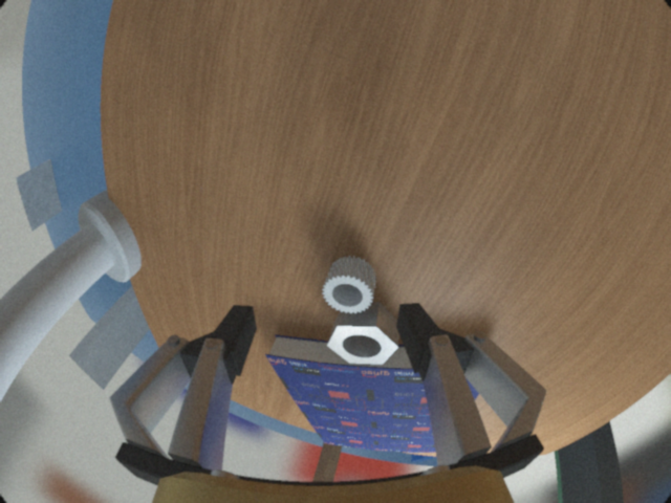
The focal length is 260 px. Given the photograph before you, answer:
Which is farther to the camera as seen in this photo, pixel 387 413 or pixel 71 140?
pixel 71 140

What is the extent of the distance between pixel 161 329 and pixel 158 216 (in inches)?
7.43

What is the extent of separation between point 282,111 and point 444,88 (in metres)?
0.07

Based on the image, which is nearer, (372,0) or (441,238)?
(372,0)

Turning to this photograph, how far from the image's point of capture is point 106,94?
109mm

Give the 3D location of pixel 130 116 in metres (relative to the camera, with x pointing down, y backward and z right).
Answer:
(-0.090, -0.117, -0.137)

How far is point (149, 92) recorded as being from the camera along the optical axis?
10.6 cm

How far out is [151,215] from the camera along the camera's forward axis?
0.522ft

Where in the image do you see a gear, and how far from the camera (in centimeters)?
(346, 292), 14.5 centimeters

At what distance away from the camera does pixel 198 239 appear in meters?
0.16

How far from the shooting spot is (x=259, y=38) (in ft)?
0.28

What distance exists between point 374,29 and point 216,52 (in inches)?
3.00

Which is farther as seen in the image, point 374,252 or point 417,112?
point 374,252

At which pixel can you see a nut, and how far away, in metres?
[368,325], 0.138 metres

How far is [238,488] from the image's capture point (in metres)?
0.02

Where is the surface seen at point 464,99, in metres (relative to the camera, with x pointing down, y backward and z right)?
(-0.063, -0.083, 0.053)

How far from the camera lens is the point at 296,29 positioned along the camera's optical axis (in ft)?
0.27

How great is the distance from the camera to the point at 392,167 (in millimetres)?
108

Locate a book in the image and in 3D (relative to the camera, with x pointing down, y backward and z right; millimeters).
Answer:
(355, 396), at (120, -189, 17)

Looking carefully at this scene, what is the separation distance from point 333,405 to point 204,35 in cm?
28.6
